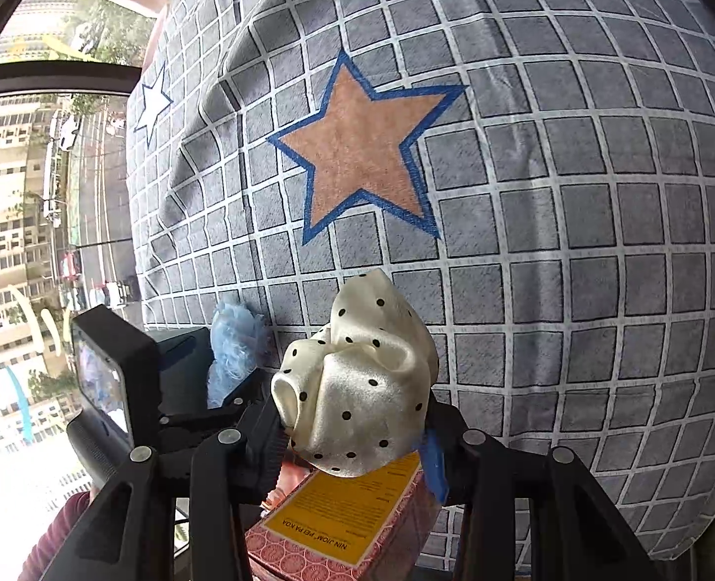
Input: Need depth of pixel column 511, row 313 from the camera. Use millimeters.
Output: 182 mm, roughly.
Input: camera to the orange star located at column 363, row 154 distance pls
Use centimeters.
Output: The orange star located at column 363, row 154 sits about 21.2 cm away.
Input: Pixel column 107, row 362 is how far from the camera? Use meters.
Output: The depth is 0.134 m.
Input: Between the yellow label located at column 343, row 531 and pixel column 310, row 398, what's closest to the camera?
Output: Pixel column 310, row 398, I think.
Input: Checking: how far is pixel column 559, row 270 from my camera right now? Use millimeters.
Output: I'd estimate 162 mm.
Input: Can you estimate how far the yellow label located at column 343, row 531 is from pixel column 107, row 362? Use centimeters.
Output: Somewhere around 16.6 cm.
